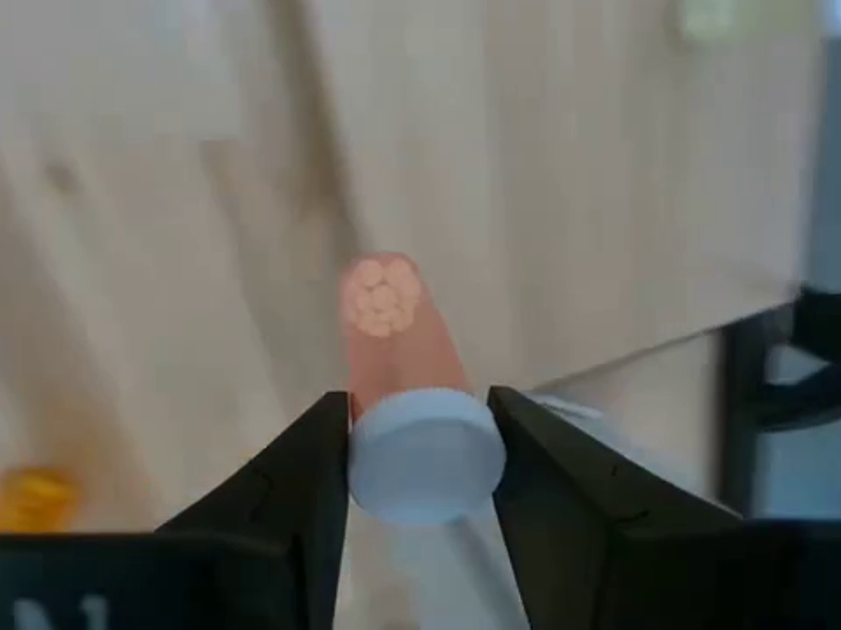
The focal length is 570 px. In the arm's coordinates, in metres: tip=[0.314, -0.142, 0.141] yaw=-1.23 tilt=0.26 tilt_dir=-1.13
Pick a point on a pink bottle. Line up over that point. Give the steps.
Pink bottle: at (384, 333)
Spot straight below the gripper: (411, 413)
Offset right in the image ~ -0.004 m
Offset up in the image ~ 0.014 m
Image right, in the arm's axes = (cos(yaw), sin(yaw)) = (cos(-1.23), sin(-1.23)) = (0.334, -0.942)
Image up, in the arm's axes = (-sin(yaw), cos(yaw)) = (0.942, 0.334)
Move = offset right * image right + offset up * image up = -0.004 * (0.334, -0.942) + 0.014 * (0.942, 0.334) = (0.012, 0.008) m
New position = tip + move = (0.314, -0.142) + (0.012, 0.008) = (0.326, -0.134) m
Distance to move = sqrt(0.012**2 + 0.008**2) = 0.014 m
Lined up before moving (within 0.02 m)? 0.014 < 0.02, so yes
